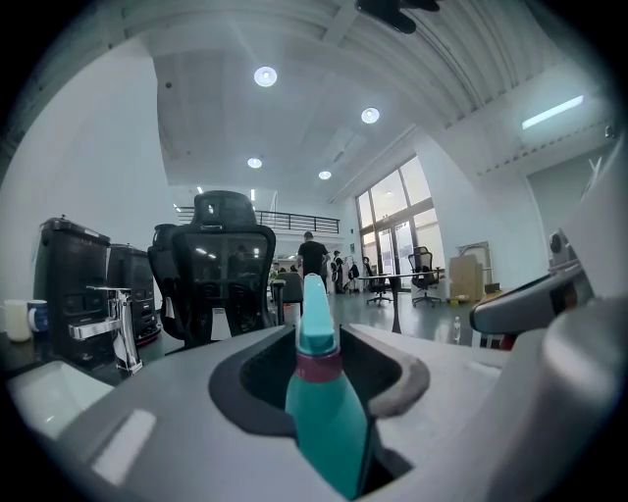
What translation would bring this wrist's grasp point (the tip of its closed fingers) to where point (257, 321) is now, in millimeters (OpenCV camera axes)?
(-292, 290, 552)

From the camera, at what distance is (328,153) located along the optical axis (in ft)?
15.069

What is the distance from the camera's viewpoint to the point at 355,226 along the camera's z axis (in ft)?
20.171

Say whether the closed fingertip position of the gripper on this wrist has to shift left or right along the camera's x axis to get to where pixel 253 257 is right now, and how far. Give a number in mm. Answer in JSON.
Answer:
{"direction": "left", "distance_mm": 280}

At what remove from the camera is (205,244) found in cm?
54.9

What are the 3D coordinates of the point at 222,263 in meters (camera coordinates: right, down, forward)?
(-0.411, 0.052, 0.589)

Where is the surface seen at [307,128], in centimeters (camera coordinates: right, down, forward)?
(-24.4, -382.5, 383.3)

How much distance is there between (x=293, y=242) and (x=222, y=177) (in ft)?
13.845

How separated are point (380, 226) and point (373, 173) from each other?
2.009 meters

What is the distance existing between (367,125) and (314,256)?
4.206 meters

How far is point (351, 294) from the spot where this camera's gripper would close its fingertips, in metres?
5.443

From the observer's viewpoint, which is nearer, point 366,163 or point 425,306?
point 425,306

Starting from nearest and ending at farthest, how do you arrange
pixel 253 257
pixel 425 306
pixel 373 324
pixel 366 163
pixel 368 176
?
pixel 253 257, pixel 373 324, pixel 425 306, pixel 366 163, pixel 368 176

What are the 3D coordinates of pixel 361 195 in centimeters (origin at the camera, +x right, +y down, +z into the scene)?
(201.4, -244.6, 608.8)

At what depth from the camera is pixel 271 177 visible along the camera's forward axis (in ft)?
18.956

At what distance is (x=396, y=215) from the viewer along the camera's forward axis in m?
4.535

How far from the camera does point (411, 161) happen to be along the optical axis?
381.1cm

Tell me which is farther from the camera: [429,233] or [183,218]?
[183,218]

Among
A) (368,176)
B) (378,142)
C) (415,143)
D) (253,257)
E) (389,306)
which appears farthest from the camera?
(368,176)

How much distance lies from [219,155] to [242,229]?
613.7 cm

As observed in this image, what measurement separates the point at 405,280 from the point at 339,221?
12.565 ft

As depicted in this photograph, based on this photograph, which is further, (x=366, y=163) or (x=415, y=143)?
(x=366, y=163)

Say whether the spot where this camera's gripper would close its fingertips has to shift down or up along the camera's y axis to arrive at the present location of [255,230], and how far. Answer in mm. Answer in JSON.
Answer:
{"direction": "up", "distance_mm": 141}

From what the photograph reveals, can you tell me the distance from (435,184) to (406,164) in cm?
149.9

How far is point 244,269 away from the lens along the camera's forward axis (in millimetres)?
624

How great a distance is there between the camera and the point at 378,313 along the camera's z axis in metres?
2.600

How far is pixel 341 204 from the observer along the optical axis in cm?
674.6
